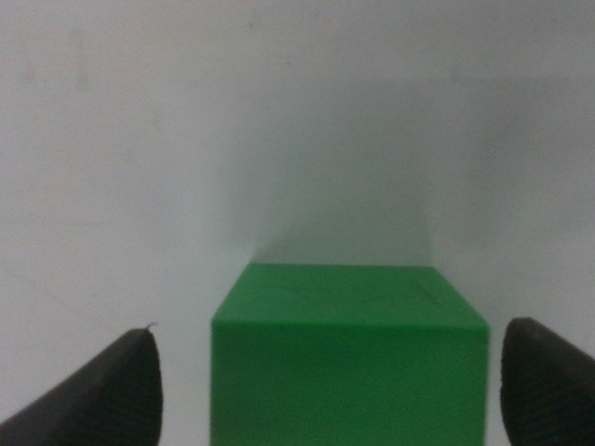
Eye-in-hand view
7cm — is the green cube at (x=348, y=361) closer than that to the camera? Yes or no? no
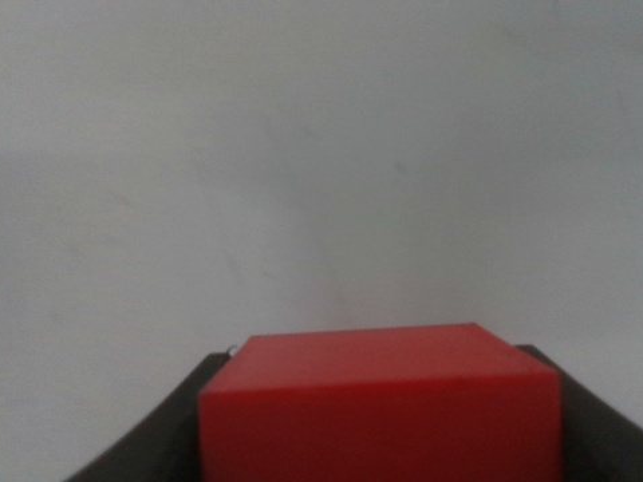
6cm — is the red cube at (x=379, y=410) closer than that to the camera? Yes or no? no
